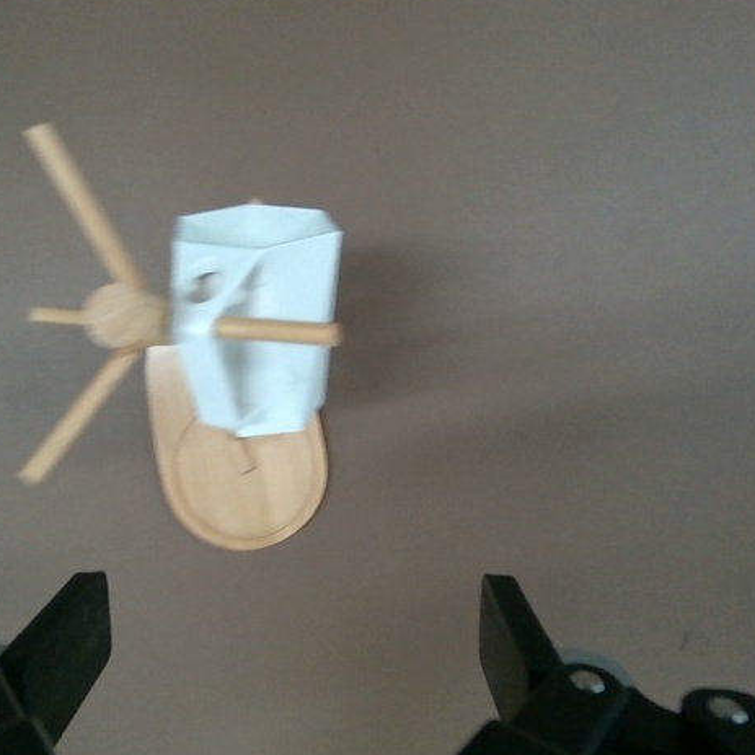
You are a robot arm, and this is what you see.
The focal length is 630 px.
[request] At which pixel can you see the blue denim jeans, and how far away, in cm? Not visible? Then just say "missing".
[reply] missing
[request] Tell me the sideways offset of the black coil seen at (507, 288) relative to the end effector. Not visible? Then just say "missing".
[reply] missing
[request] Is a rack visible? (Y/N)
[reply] Y
